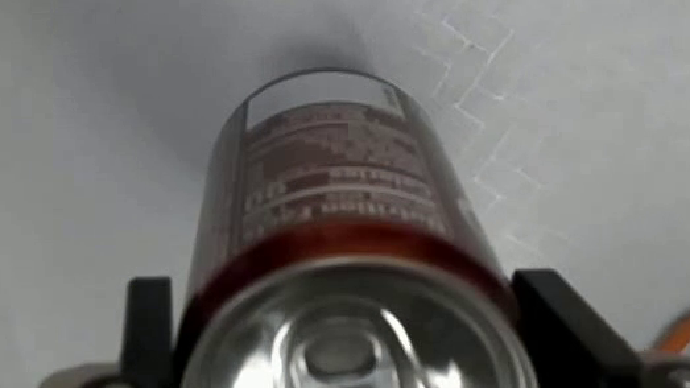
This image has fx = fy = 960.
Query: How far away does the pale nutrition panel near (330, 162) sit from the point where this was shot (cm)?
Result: 16.9 cm
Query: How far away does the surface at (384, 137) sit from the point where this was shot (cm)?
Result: 18.3 cm
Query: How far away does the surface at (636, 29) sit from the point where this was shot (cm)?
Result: 27.0 cm
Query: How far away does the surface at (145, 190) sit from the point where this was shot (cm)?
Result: 26.8 cm
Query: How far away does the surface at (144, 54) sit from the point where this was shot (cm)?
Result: 25.8 cm
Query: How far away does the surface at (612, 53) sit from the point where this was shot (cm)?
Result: 27.1 cm
